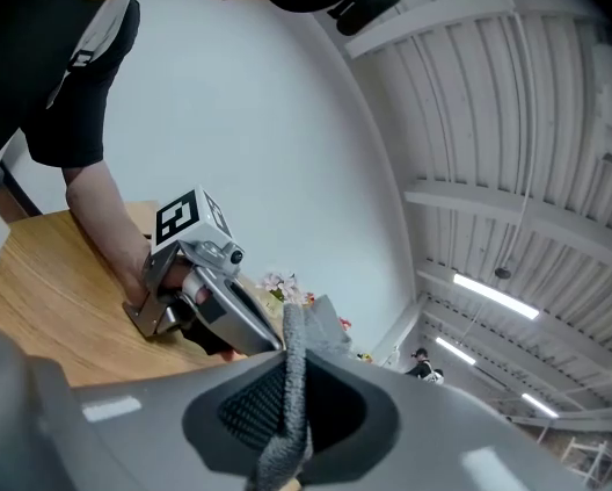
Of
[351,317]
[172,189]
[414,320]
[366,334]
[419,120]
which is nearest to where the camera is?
[172,189]

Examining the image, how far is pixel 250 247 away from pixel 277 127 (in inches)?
38.77

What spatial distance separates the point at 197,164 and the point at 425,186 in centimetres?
241.5

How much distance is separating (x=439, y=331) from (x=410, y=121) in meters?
5.340

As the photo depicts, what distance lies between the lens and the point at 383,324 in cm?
318.9

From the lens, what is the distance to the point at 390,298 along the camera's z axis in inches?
117.90

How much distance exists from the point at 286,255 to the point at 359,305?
1.579 metres

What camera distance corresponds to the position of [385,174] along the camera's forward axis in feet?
6.599

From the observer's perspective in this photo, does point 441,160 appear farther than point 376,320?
No

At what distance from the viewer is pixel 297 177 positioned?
1.448 m

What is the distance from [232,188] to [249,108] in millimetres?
617

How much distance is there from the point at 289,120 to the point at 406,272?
121.03 inches

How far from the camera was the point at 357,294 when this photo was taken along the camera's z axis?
238.4 cm

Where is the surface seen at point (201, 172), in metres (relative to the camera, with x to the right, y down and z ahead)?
(-0.706, -0.514, 1.054)

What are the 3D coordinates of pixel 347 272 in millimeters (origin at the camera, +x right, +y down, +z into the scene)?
(510, 324, 2119)

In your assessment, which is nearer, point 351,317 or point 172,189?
point 172,189

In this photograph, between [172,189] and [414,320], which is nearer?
[172,189]

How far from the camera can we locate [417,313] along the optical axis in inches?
137.52

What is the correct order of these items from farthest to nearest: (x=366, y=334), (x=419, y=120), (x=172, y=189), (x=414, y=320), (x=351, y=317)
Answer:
(x=414, y=320)
(x=366, y=334)
(x=351, y=317)
(x=419, y=120)
(x=172, y=189)

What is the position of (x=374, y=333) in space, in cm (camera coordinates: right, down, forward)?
(139.6, 172.7, 311.4)

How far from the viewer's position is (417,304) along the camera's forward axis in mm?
3579

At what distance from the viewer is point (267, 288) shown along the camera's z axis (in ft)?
2.012

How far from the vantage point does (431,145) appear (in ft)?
5.409
